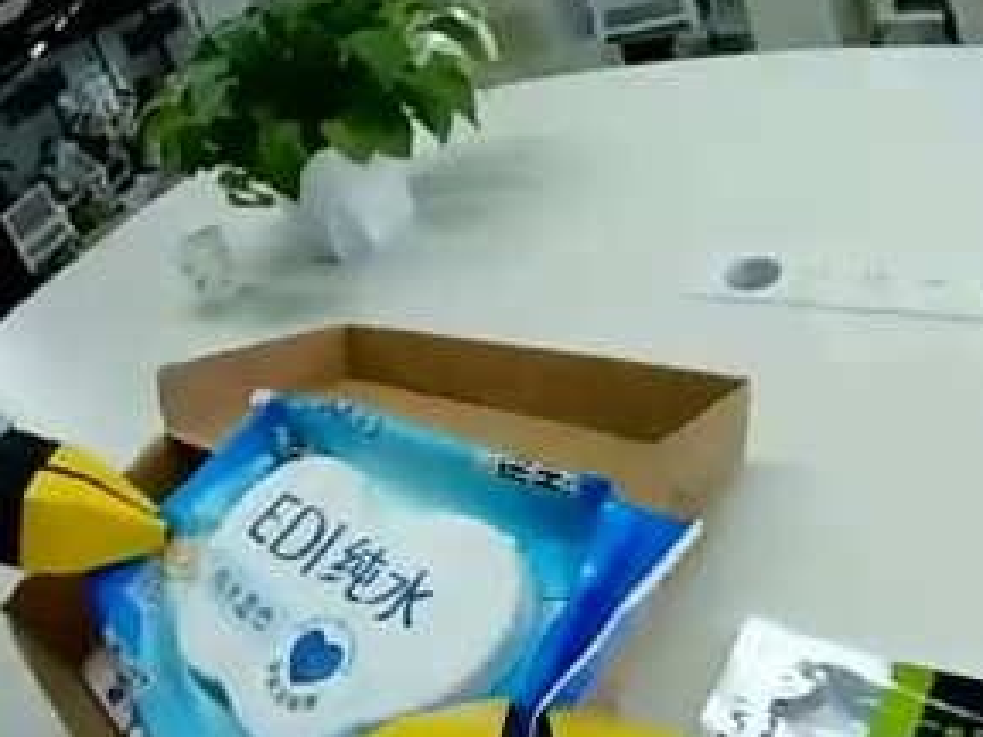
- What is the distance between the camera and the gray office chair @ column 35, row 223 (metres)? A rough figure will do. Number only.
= 4.21
